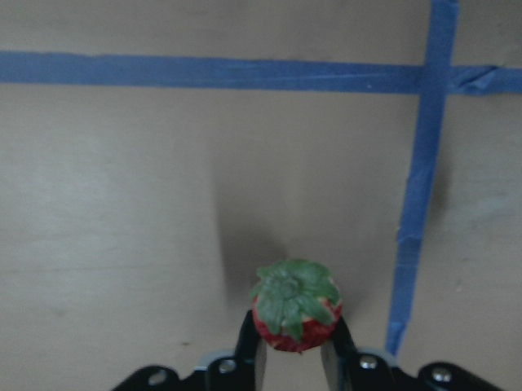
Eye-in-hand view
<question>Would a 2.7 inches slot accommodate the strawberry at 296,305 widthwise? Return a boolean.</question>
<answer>true</answer>
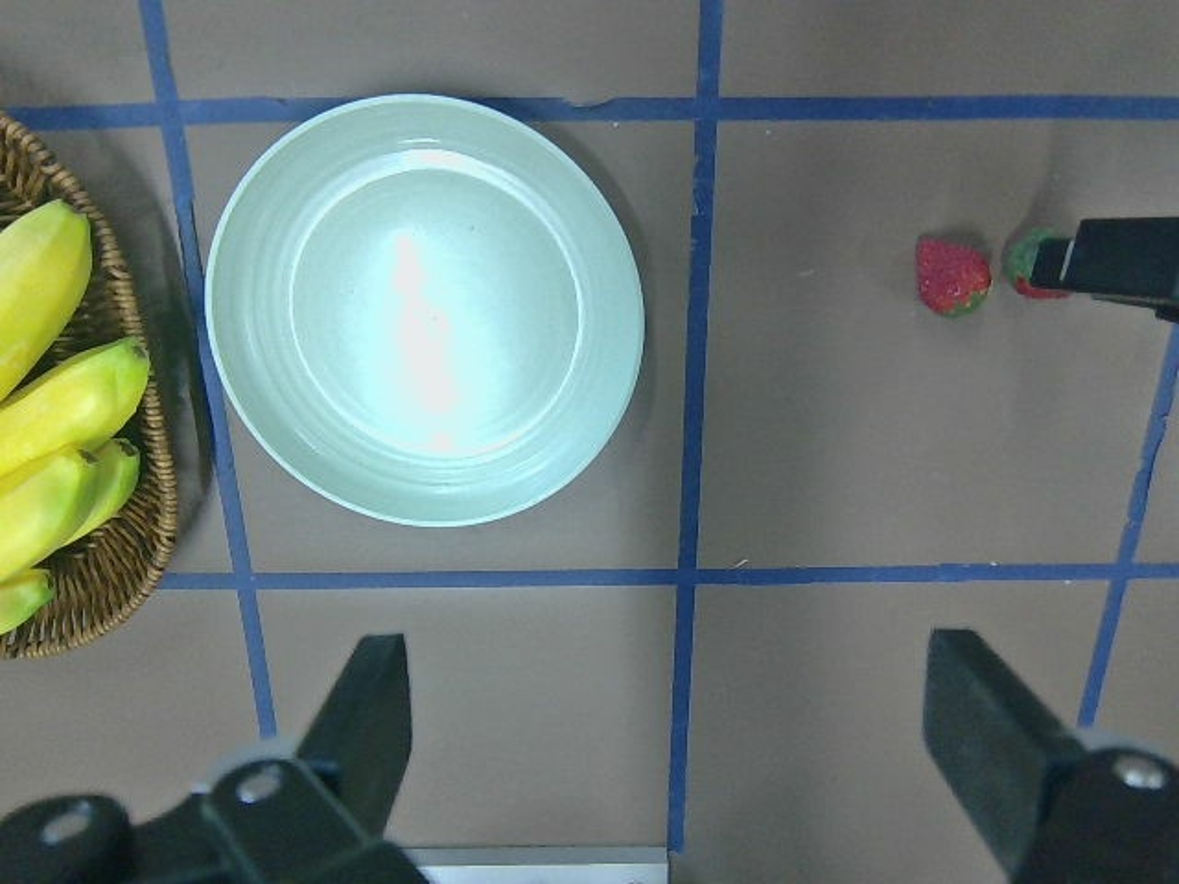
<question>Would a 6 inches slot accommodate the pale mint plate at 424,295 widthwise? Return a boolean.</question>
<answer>false</answer>
